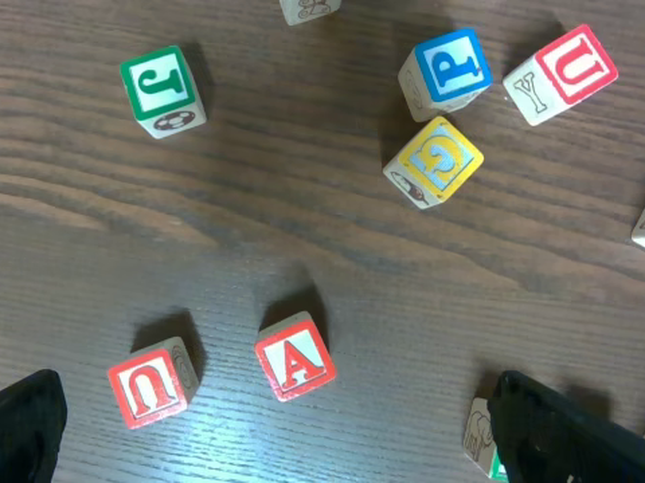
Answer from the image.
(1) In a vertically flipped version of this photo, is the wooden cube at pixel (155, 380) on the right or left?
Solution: left
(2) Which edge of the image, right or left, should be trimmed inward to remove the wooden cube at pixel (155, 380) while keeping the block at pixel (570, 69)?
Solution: left
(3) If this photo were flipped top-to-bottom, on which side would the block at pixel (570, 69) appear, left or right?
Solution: right
